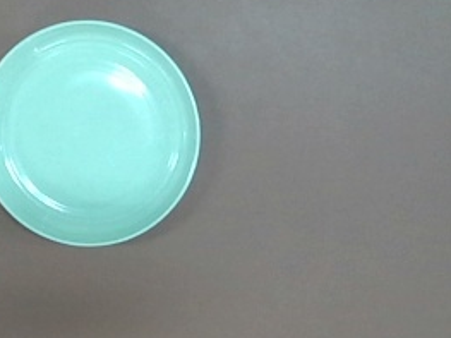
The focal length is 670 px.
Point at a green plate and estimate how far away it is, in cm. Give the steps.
Location: (86, 127)
Edge pixels: (8, 53), (166, 212)
Apparent span = √((166 - 8)² + (212 - 53)²) = 224 px
Actual span ≈ 19.7 cm
Distance = focal length × actual span / apparent span = 670 × 19.7 / 224 = 58.9 cm
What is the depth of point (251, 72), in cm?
59.7
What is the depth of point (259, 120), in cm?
60.4
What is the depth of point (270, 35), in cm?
59.0
